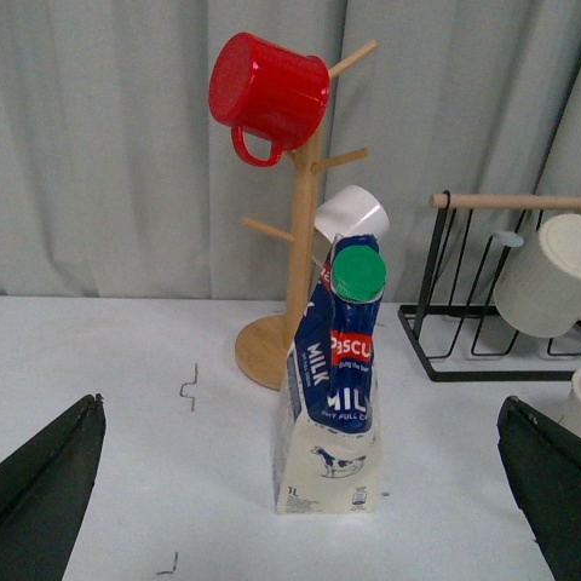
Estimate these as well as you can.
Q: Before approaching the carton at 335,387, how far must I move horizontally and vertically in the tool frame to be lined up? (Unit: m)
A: Move the gripper 0.042 m to the right and 0.115 m down.
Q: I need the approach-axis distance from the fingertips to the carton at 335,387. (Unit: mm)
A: Still 138 mm.
